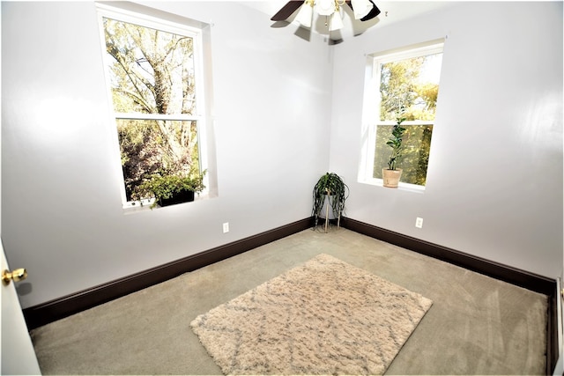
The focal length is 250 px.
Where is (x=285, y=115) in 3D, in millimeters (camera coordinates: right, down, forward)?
(44, -799, 2725)

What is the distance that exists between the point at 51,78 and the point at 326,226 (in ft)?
9.50

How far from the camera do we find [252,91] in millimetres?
2385

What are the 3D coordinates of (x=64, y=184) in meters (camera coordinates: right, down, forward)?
(-1.41, -0.02, 1.60)

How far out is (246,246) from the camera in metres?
2.64

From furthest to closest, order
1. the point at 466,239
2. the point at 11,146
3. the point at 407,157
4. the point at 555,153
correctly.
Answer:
the point at 407,157
the point at 466,239
the point at 555,153
the point at 11,146

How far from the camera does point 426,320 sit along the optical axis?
5.52 ft

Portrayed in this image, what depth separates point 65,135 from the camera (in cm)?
156

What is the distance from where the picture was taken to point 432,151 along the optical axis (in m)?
2.45

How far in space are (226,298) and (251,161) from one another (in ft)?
4.25

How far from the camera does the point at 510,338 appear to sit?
5.01 feet

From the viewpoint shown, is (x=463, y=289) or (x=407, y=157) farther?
(x=407, y=157)

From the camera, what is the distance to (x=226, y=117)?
2254mm

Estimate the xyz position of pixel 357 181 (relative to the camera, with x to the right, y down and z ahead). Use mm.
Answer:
(945, -77, 3088)

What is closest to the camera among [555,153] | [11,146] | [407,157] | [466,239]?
[11,146]

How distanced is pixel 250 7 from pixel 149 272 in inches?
97.4

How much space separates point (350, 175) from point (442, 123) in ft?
3.72

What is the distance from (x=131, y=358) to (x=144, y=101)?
1.79 m

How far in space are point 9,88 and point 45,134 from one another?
0.27 meters

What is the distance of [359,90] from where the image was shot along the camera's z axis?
2883 millimetres

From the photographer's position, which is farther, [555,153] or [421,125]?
[421,125]

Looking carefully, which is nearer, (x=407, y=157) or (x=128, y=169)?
(x=128, y=169)

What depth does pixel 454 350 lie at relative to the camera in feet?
4.75
